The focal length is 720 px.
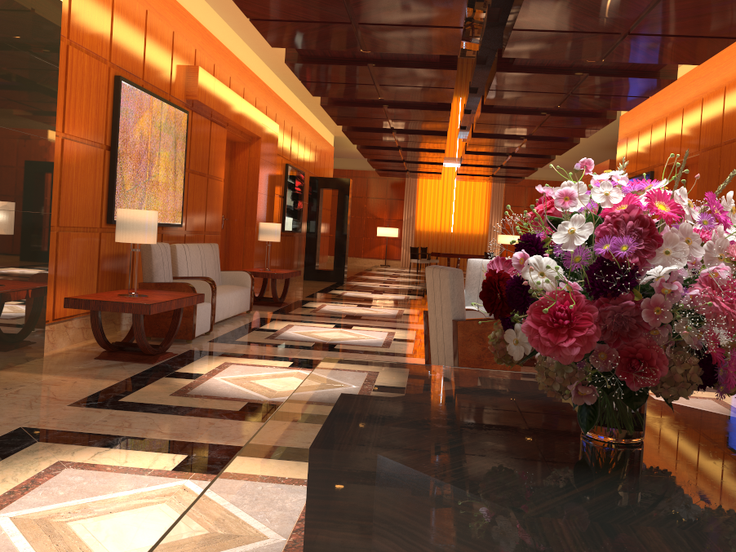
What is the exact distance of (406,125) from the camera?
1345cm

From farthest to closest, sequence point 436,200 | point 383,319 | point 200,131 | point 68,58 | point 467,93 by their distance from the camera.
1. point 436,200
2. point 467,93
3. point 383,319
4. point 200,131
5. point 68,58

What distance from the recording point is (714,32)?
6686 millimetres

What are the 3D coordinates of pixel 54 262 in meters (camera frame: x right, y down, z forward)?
(-2.67, -0.12, 6.17)

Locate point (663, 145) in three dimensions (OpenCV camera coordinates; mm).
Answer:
(4908, -2167, 11902)

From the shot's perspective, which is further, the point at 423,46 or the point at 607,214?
the point at 423,46

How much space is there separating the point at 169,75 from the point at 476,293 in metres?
4.53

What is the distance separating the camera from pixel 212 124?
33.3 feet

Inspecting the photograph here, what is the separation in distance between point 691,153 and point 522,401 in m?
9.91

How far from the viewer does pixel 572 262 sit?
4.68 feet

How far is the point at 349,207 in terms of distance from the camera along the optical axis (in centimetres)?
1737

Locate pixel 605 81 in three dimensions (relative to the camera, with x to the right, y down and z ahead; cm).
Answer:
(297, -243, 896)

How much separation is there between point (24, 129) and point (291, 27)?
305cm

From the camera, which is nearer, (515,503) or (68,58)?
(515,503)

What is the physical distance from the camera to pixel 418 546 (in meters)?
1.03

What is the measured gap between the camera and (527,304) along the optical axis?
157cm

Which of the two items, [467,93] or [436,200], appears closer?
[467,93]

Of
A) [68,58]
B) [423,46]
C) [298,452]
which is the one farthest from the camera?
[423,46]

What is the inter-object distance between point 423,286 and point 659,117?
7.23 m

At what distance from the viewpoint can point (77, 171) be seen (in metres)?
6.44

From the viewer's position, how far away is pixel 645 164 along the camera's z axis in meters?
12.9

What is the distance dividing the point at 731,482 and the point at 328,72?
8696mm

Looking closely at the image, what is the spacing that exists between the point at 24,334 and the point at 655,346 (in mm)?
5372
